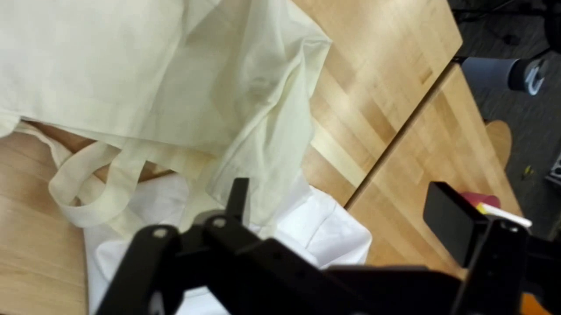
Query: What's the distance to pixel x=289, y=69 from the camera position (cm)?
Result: approximately 27.7 cm
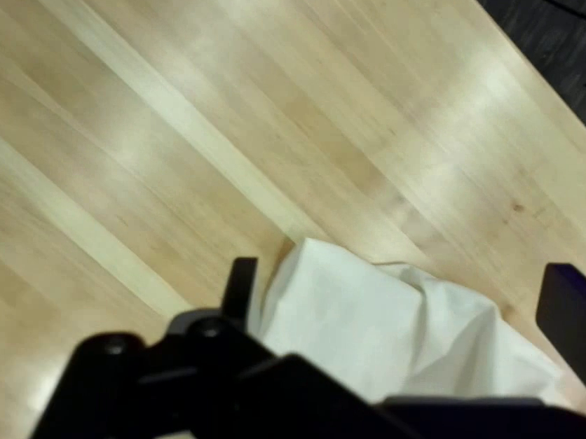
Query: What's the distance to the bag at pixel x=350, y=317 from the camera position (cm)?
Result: approximately 46.1 cm
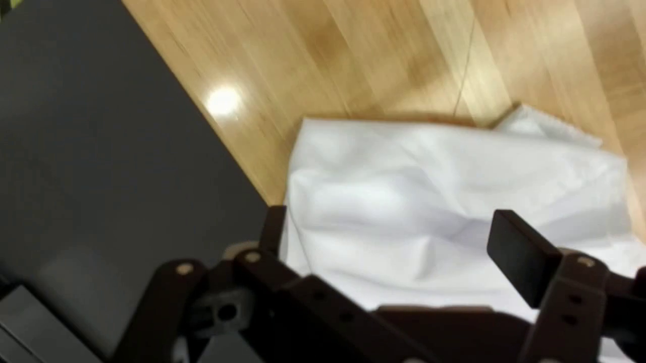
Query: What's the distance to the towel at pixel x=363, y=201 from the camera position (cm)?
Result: approximately 27.5 cm
